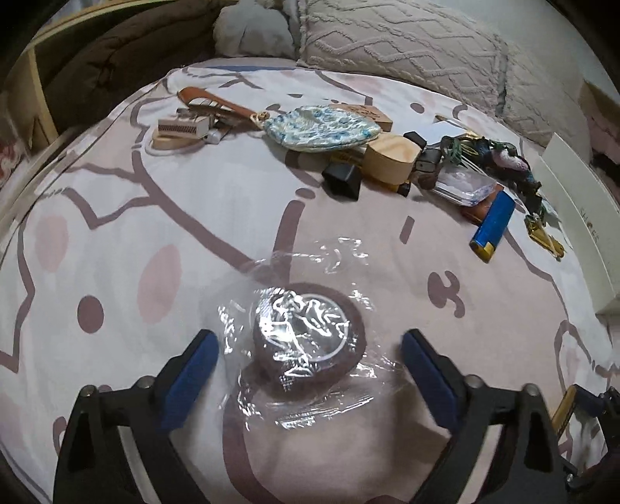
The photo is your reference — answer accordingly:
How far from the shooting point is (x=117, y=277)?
0.114 metres

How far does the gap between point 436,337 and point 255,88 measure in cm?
41.1

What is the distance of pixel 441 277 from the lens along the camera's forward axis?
0.144 meters

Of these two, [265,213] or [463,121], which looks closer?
[265,213]

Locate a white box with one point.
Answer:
(581, 217)

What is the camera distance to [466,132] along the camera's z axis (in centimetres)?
23.5

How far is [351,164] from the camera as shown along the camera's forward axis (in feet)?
0.572

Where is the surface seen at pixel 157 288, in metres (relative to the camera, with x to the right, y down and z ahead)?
(-0.086, 0.012, 0.117)

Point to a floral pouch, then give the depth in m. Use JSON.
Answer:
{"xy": [321, 128], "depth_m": 0.195}

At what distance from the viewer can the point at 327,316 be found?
109 mm

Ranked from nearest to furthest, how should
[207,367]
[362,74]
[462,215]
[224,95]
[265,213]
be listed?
[207,367]
[265,213]
[462,215]
[224,95]
[362,74]

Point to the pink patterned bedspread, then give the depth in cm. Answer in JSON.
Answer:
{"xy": [116, 217], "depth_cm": 13.8}

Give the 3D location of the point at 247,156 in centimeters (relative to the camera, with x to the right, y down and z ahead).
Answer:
(-5.5, -10.0, 19.6)

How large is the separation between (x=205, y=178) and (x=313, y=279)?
0.123 metres

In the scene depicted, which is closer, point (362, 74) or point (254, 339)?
point (254, 339)

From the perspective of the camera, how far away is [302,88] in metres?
0.307

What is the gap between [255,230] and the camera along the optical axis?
0.484ft

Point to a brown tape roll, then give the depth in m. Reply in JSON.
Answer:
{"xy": [308, 341], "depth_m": 0.103}

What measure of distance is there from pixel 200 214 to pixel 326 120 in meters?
0.156

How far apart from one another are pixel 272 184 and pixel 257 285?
0.086 m

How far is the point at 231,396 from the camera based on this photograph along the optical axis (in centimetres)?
9.5

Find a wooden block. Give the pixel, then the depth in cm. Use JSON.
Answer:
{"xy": [391, 159], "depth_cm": 16.7}

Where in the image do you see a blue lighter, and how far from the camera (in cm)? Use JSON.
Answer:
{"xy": [494, 223], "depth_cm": 16.1}
